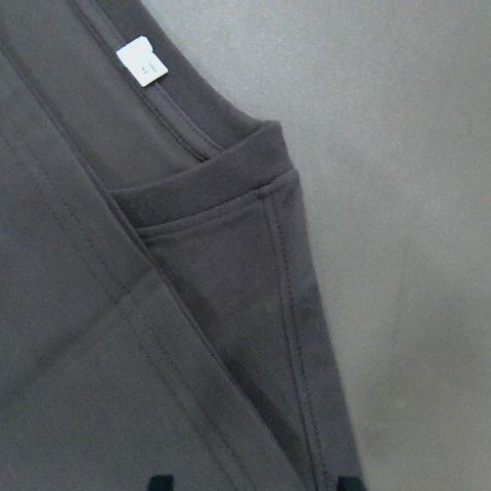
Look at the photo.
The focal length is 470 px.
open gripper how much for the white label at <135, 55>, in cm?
1.2
